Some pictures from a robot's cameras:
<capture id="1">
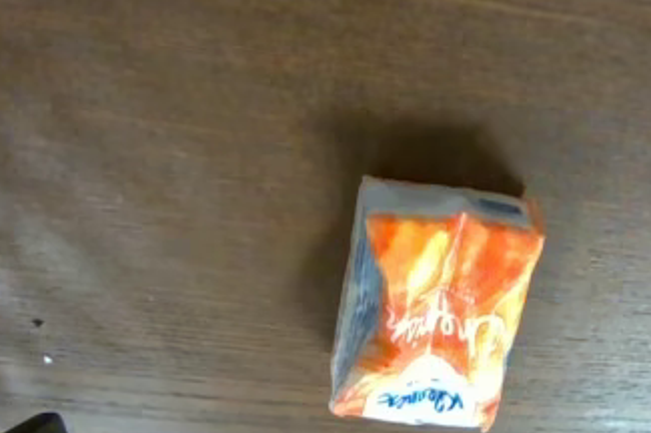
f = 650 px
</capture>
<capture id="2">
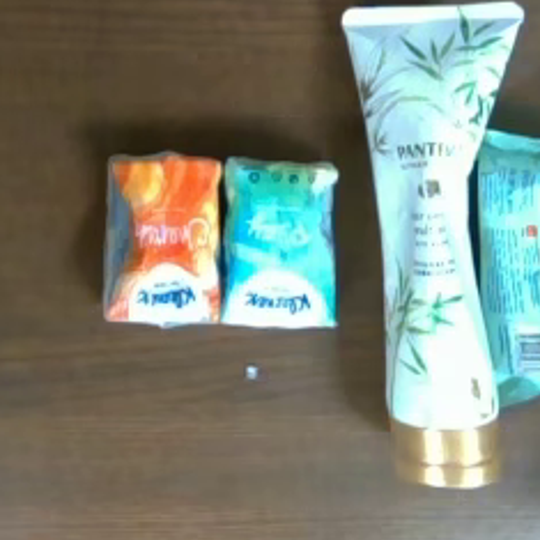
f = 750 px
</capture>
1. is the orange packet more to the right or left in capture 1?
right
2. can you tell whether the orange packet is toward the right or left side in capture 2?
left
